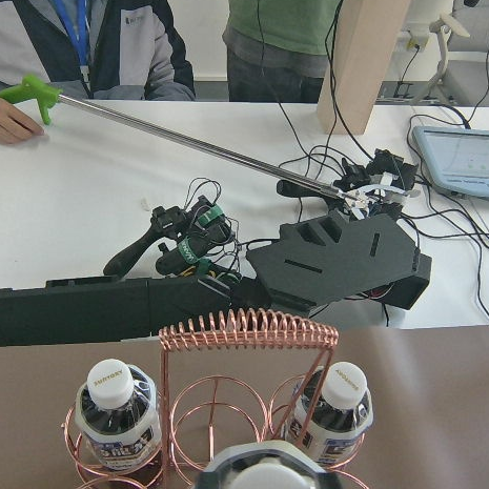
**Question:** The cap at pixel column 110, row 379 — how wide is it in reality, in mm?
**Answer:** The real width of the cap at pixel column 110, row 379 is roughly 29 millimetres.

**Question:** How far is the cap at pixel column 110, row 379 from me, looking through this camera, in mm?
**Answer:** The range from the camera to the cap at pixel column 110, row 379 is 326 millimetres.

